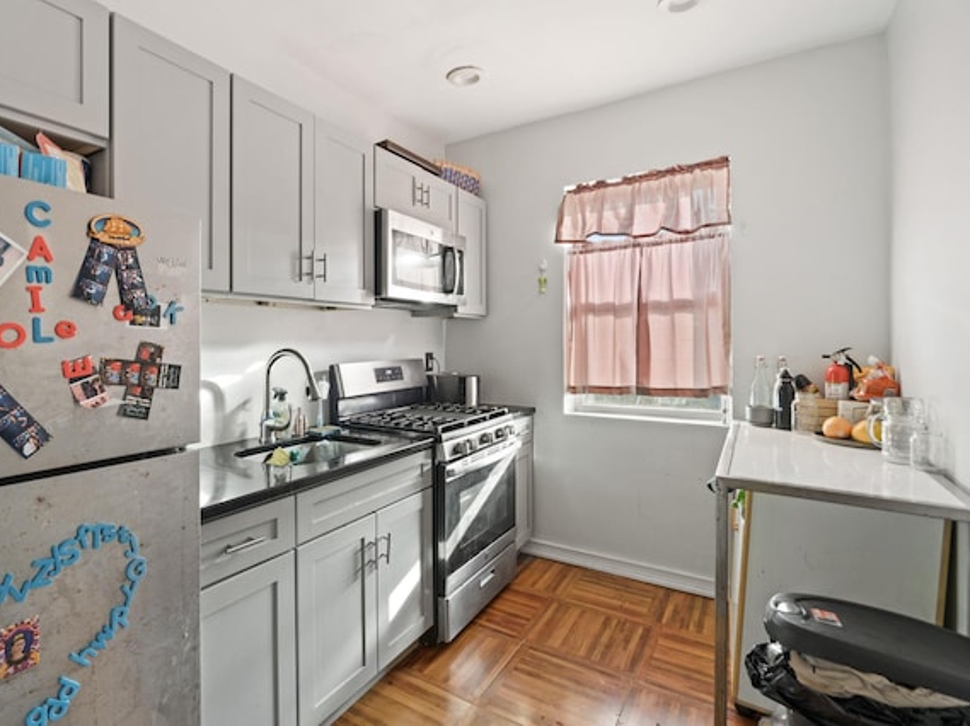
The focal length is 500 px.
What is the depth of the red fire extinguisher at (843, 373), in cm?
214.5
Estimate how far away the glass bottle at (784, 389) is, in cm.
232.0
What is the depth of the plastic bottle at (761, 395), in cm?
250.4
